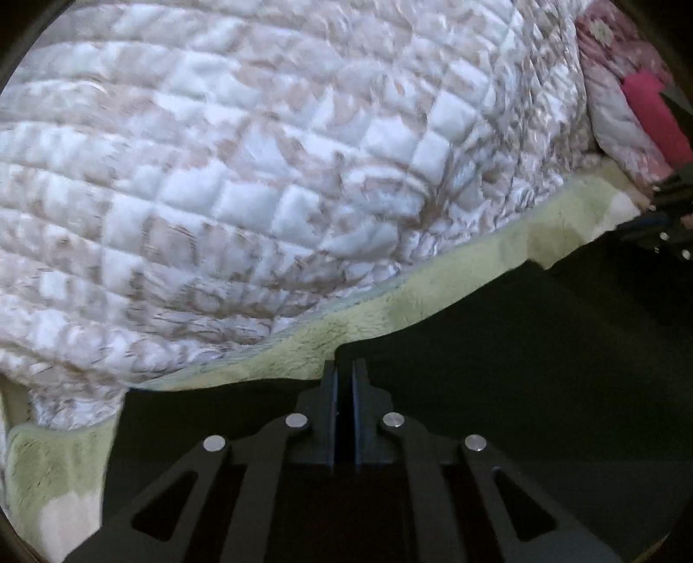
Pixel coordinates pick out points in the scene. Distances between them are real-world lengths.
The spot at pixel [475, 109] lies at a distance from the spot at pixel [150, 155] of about 21.3 cm.
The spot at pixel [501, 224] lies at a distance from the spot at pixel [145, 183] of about 26.4 cm.
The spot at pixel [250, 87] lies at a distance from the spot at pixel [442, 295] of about 16.9 cm.
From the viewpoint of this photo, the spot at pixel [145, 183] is 10.9 cm away.
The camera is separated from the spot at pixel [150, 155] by 10.5 cm.
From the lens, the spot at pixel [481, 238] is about 17.9 cm away.
